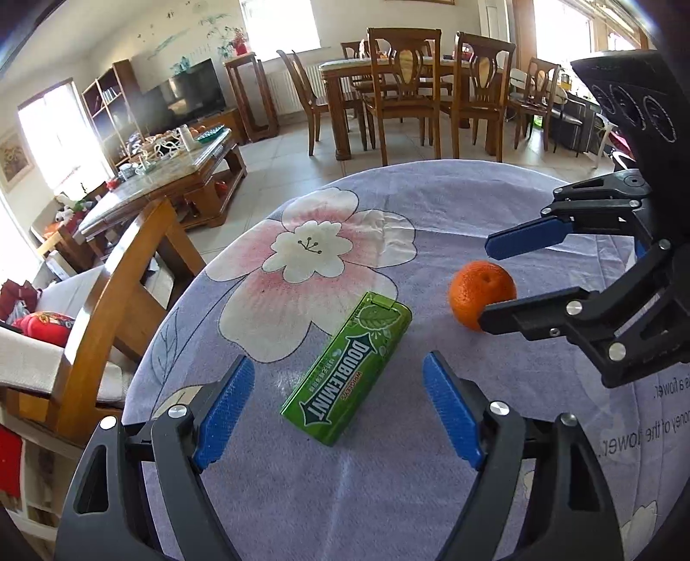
The point at x=435, y=215 is farther from the camera than the point at x=434, y=488 by 4 inches.
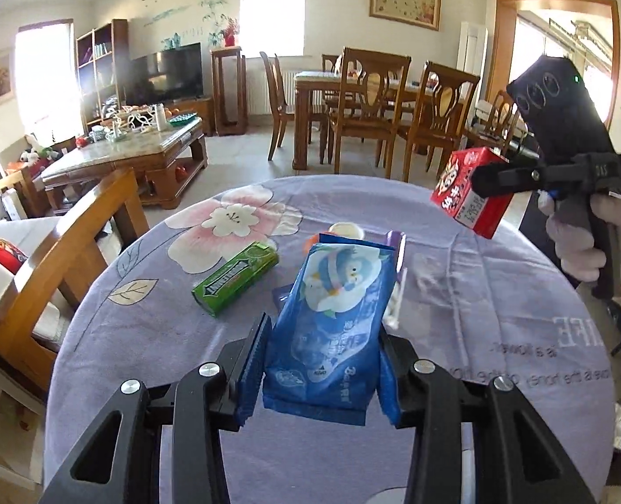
The point at x=530, y=151 is farther from the camera than the point at x=328, y=220 by 69 inches.
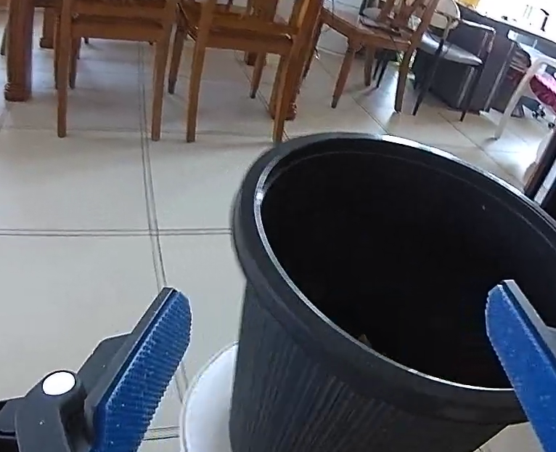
The point at x=538, y=46 is farther from the camera than the point at x=215, y=230 by 57 inches.
